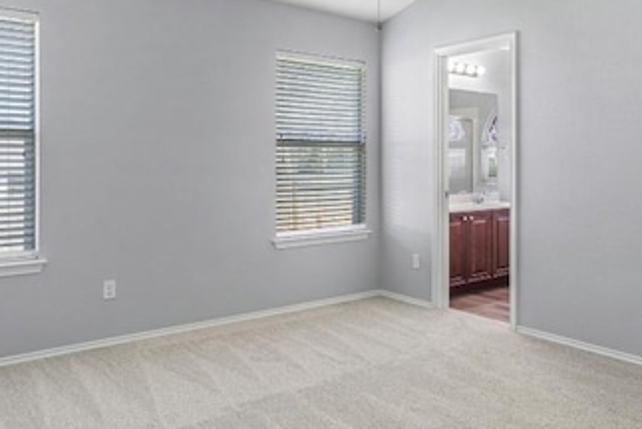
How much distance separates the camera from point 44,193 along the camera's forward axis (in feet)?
13.4

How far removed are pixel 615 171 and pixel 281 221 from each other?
2.66 m

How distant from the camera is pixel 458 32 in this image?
4672mm

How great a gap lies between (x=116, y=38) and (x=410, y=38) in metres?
2.34

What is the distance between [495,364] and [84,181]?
2870 millimetres

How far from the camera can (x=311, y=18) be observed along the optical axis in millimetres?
5115

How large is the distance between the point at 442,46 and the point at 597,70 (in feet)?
4.78

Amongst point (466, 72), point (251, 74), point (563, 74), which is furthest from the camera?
point (466, 72)

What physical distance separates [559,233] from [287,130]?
236 centimetres

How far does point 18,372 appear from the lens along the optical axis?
154 inches

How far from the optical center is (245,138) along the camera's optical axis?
4.87 m

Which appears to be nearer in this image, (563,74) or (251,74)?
(563,74)

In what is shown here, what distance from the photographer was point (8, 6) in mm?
3886

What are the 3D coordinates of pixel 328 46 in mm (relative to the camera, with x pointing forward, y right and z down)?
(5227, 83, -1457)

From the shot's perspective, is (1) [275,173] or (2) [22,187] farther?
(1) [275,173]

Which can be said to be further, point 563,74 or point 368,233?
point 368,233

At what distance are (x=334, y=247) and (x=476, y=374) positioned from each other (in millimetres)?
2095

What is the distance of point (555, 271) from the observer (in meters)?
4.04

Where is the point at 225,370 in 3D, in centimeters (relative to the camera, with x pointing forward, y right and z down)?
(382, -54, 92)

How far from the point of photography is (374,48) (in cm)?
549

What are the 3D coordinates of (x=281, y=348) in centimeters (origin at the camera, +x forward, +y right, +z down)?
(420, -24, 88)

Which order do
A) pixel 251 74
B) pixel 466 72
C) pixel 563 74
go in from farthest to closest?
1. pixel 466 72
2. pixel 251 74
3. pixel 563 74

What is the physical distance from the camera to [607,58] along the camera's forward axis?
362 cm
